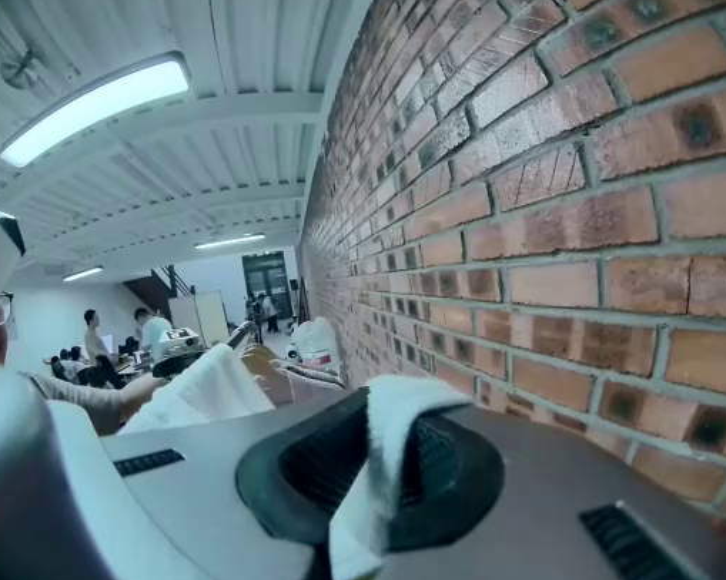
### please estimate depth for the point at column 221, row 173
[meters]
1.91 m

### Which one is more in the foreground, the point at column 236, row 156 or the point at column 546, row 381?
the point at column 546, row 381

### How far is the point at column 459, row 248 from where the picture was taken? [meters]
0.32 m

